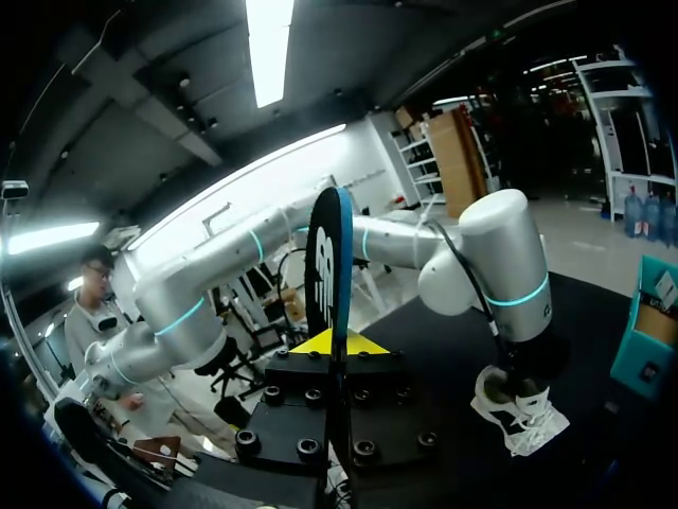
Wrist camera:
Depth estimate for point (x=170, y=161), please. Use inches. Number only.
128.7
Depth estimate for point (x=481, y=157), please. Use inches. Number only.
110.3
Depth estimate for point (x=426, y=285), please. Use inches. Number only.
12.2
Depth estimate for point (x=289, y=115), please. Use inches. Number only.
166.3
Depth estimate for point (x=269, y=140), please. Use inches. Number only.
167.7
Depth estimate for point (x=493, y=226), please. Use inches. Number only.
7.5
